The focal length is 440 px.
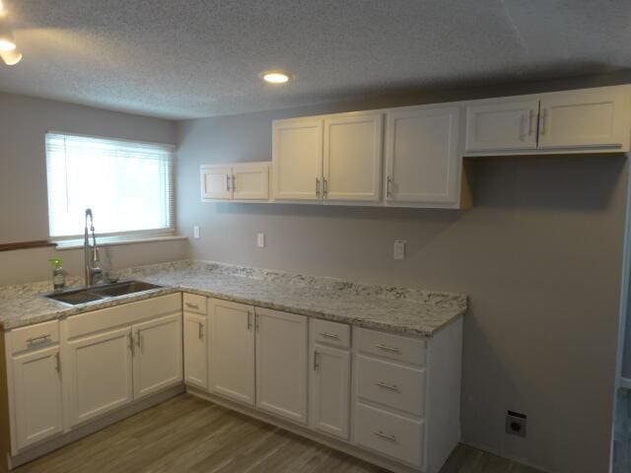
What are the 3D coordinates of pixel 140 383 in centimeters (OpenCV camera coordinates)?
(-127, 107, 319)

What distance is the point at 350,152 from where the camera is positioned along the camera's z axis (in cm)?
287

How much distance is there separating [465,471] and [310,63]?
97.7 inches

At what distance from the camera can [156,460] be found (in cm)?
269

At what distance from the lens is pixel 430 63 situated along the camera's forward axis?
7.37 ft

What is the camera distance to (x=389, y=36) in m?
1.87

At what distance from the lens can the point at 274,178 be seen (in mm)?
3227

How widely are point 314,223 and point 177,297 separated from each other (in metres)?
1.20

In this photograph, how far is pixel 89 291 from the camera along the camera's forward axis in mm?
3305

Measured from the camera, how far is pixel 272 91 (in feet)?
9.57

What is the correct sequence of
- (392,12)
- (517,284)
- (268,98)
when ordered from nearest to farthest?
(392,12)
(517,284)
(268,98)

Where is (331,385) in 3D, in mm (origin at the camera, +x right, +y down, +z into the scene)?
(101, 932, 2750)

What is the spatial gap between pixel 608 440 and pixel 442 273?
4.20ft

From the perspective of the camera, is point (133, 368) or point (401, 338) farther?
point (133, 368)

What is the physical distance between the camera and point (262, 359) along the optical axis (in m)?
3.04

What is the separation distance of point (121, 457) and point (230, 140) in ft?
8.26

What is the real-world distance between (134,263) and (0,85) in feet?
5.42

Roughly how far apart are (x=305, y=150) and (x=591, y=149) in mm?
1686

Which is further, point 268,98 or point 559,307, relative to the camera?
point 268,98

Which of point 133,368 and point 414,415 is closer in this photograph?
point 414,415

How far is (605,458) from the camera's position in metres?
2.48

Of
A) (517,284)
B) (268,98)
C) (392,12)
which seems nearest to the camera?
(392,12)

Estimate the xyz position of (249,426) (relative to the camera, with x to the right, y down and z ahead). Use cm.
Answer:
(-46, 133, 310)
